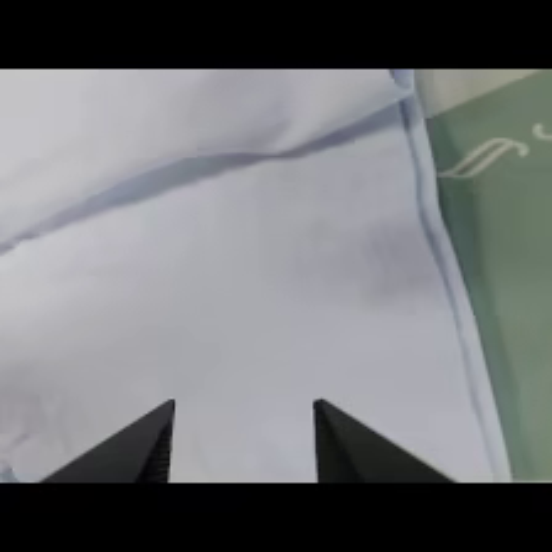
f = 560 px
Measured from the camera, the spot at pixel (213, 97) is 27 centimeters away.
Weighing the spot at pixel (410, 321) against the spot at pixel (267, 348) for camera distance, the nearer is the spot at pixel (410, 321).
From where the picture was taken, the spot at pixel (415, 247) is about 22 centimeters away.
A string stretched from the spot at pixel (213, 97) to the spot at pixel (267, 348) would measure 12 centimeters.
